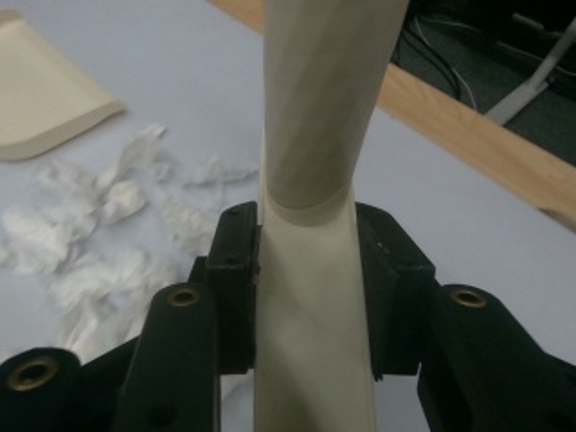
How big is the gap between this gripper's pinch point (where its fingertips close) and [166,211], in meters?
0.159

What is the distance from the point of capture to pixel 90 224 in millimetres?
237

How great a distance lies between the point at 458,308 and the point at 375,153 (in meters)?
0.249

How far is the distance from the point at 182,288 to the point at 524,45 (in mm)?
1974

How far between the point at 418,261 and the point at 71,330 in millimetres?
191

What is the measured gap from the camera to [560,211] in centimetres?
32.4

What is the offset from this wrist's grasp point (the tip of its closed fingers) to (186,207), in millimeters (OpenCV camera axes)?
(-69, -12, 141)

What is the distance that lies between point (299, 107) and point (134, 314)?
177mm

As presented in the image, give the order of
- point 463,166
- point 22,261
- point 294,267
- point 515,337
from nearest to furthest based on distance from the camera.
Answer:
point 515,337
point 294,267
point 22,261
point 463,166

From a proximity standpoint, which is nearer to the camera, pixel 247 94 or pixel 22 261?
pixel 22 261

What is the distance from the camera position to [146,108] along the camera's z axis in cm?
30.5

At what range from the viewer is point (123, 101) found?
307 mm

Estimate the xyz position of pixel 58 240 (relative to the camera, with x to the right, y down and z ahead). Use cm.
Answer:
(-13.9, 1.5, 22.8)

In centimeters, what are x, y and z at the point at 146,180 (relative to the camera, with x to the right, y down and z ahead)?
(-9.7, -2.4, 26.2)

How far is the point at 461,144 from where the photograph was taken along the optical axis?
35.6 centimetres

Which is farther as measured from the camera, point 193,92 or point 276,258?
point 193,92

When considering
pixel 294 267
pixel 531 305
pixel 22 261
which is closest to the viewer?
pixel 294 267

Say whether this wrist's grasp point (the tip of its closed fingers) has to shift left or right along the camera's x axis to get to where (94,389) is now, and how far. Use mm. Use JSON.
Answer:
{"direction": "left", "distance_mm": 33}

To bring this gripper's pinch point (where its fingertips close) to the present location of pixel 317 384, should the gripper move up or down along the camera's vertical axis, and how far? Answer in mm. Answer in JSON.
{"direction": "down", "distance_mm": 25}

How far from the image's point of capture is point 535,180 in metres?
0.341

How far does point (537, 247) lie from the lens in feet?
0.893

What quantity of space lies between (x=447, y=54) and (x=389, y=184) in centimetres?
155.7

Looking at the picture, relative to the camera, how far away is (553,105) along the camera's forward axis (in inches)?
57.58

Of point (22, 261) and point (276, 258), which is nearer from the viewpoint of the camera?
point (276, 258)

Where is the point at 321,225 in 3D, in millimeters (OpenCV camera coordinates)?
(8, 2, 94)

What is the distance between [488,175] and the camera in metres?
0.338

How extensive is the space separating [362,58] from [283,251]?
1.78 inches
